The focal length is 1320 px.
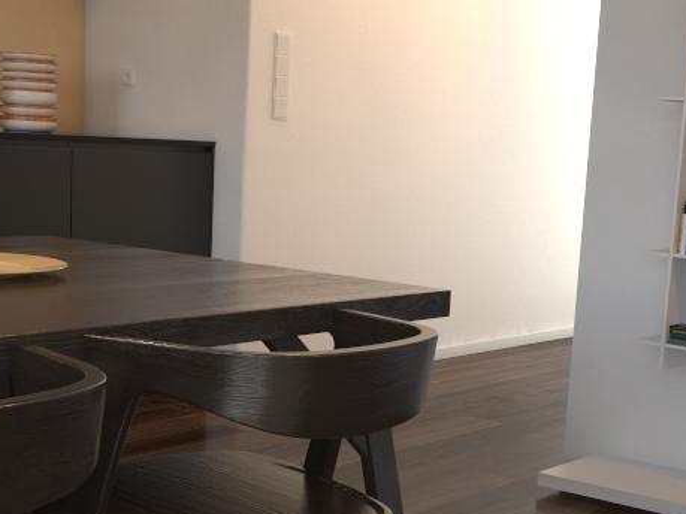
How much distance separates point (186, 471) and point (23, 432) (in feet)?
2.61

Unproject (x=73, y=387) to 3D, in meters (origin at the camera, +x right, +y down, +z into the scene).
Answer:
(-0.27, 0.13, 1.33)

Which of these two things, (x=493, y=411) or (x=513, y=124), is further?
(x=513, y=124)

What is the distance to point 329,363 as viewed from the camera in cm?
162

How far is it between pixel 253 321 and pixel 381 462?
1.58 ft

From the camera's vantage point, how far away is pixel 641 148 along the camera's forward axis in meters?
3.72

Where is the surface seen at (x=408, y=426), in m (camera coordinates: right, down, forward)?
(0.22, 0.56, 4.33)

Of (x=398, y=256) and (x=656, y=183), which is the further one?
(x=398, y=256)

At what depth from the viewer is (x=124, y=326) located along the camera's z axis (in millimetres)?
1728

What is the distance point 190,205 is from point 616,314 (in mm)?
1638

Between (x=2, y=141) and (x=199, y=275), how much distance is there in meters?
1.95

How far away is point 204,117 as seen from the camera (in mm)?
4786

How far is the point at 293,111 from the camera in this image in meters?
4.85

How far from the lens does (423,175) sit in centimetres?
551

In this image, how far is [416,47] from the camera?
5.39 m

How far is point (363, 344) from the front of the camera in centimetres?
200

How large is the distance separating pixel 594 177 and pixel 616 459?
2.68 ft

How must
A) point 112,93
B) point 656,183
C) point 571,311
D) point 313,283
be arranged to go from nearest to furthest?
1. point 313,283
2. point 656,183
3. point 112,93
4. point 571,311

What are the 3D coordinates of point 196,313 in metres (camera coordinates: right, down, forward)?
(-0.20, 0.08, 1.86)

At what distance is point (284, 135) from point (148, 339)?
3.11m

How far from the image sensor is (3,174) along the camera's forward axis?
4.07 m

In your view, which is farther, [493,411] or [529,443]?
[493,411]

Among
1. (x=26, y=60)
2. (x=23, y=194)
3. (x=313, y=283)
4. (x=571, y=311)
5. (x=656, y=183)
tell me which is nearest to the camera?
(x=313, y=283)
